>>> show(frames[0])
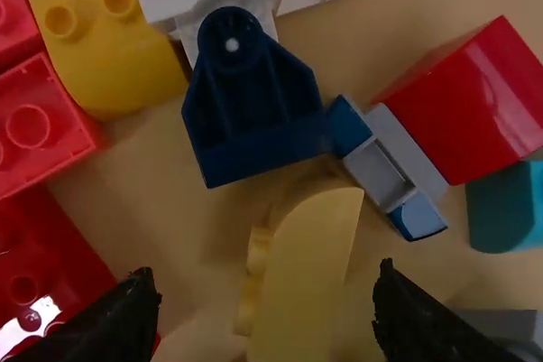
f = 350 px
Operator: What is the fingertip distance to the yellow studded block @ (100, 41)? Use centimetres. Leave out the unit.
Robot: 8
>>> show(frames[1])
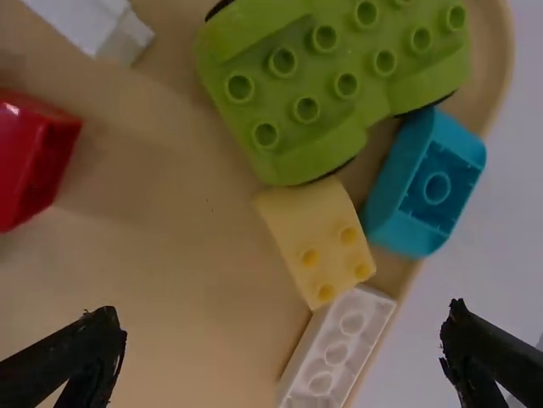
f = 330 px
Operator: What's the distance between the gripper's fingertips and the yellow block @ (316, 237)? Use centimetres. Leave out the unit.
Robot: 4
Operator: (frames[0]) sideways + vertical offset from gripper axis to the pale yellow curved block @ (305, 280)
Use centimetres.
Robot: 1 to the right, 1 up
